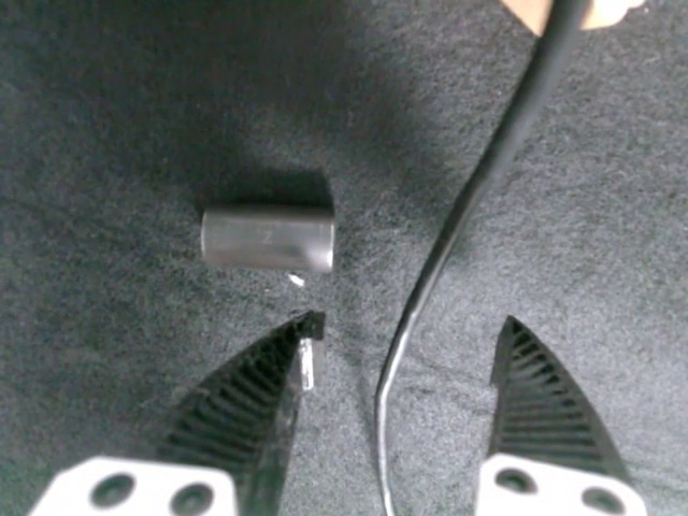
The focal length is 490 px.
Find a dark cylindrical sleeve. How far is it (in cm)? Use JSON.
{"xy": [267, 240], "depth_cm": 15.4}
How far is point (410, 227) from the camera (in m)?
0.162
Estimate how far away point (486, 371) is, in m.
0.178
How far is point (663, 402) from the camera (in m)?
0.182
